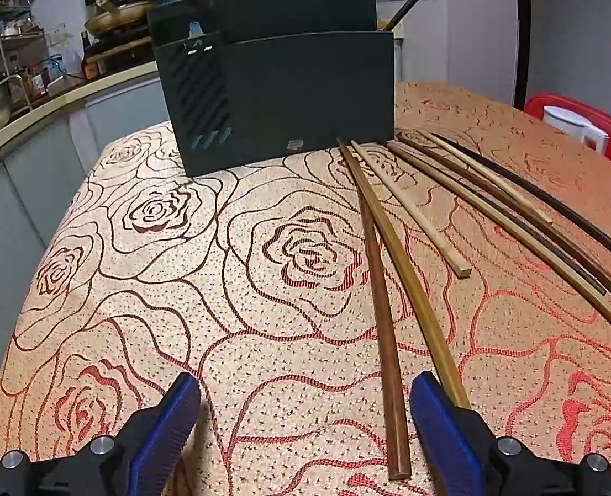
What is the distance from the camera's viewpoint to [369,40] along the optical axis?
0.262 meters

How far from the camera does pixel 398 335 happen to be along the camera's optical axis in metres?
0.140

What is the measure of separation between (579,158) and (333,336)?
39.9 centimetres

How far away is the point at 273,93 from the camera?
274mm

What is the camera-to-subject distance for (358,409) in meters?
0.114

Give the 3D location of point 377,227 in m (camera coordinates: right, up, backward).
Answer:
(0.043, 0.013, -0.203)

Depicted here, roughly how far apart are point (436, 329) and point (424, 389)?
0.132 feet

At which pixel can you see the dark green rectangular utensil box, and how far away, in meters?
(298,107), 0.288 meters

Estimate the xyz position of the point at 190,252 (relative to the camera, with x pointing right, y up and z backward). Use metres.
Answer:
(-0.071, -0.002, -0.203)

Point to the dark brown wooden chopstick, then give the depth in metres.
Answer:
(383,323), 0.144 metres

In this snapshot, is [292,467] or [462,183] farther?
[462,183]

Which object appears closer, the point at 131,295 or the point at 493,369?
the point at 493,369

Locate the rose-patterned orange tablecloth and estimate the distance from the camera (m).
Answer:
[171, 323], 0.156 m

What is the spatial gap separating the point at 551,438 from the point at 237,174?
11.21 inches

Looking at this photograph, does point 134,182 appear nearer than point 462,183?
No

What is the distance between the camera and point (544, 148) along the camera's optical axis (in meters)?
0.323

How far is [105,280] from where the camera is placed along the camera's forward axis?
7.55 inches

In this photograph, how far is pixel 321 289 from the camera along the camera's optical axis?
0.166 metres

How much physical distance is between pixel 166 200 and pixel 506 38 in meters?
1.177

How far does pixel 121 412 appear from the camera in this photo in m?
0.116
